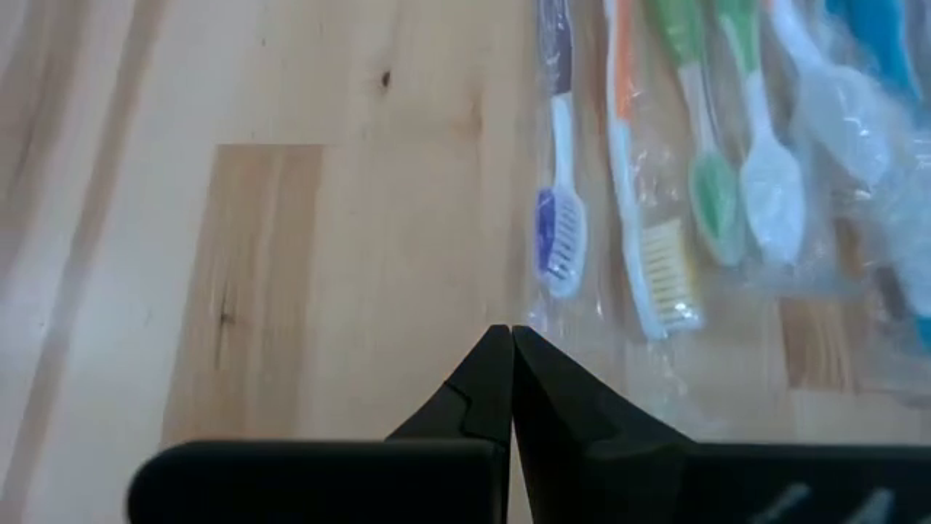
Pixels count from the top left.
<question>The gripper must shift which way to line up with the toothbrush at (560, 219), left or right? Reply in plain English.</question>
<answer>Right, judging by the image.</answer>
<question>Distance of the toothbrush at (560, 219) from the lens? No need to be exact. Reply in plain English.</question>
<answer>That's 6 inches.</answer>
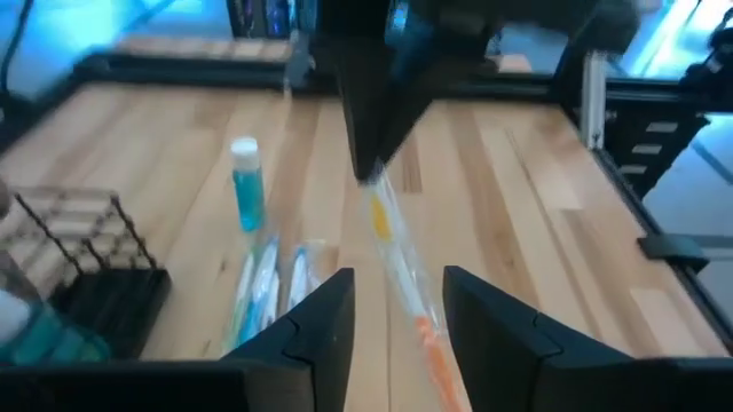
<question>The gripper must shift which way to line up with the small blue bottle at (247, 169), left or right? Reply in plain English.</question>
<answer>Left, judging by the image.</answer>
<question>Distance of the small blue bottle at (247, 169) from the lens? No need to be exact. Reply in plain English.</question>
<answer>That's 12 inches.</answer>
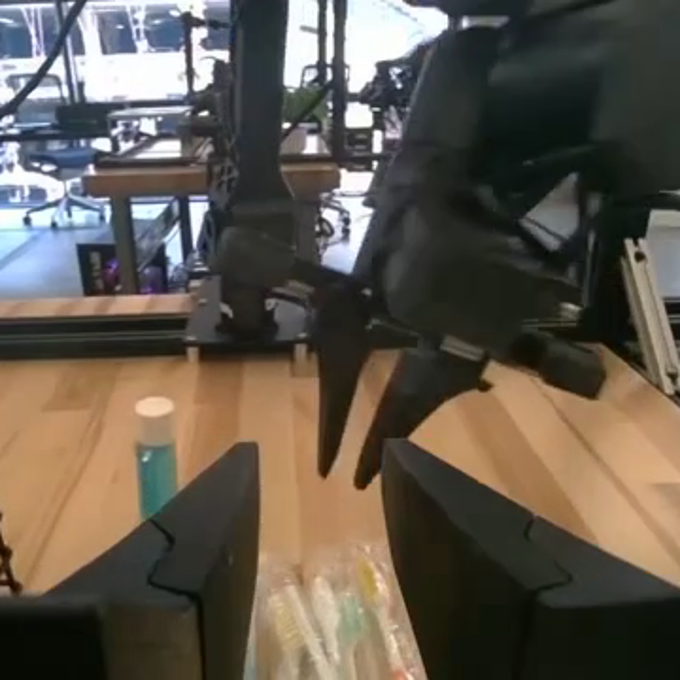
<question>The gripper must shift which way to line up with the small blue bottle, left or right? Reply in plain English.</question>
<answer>Left, judging by the image.</answer>
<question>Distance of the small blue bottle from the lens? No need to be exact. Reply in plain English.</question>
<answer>That's 14 inches.</answer>
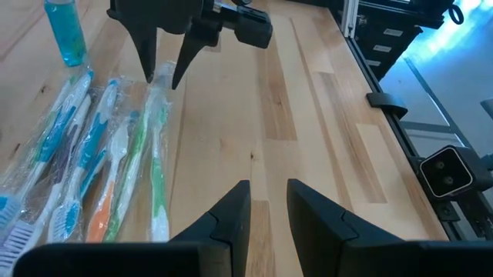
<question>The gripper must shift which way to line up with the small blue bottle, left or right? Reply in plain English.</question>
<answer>Left, judging by the image.</answer>
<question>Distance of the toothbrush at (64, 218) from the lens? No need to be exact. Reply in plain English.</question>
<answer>That's 7 inches.</answer>
